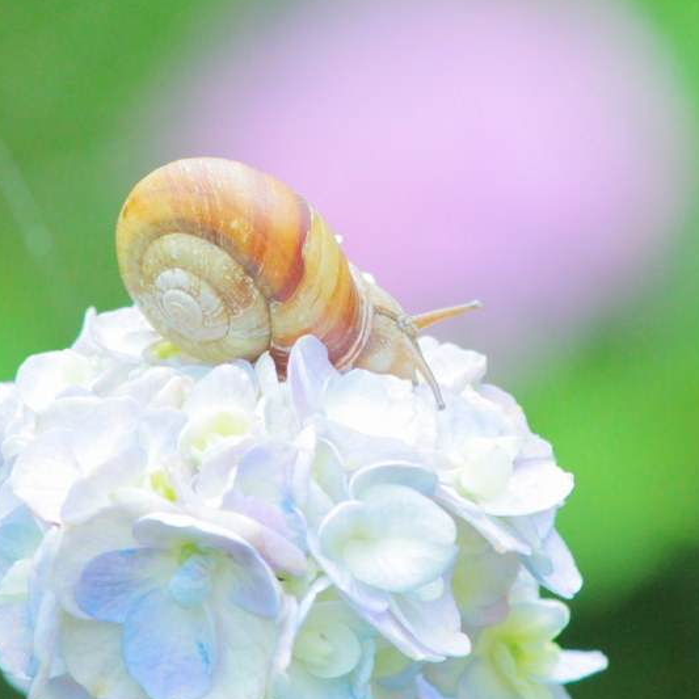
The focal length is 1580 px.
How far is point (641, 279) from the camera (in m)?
0.443
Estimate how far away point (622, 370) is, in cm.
43.2
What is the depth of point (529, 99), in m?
0.456
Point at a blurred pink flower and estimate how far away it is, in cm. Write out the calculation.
Pixel: (463, 130)
Endpoints: (222, 46), (685, 206)
Apparent size = √((685 - 222)² + (206 - 46)²) = 490 px
True size ≈ 14.2 cm
Distance = focal length · true size / apparent size = 1580 · 14.2 / 490 = 45.8 cm
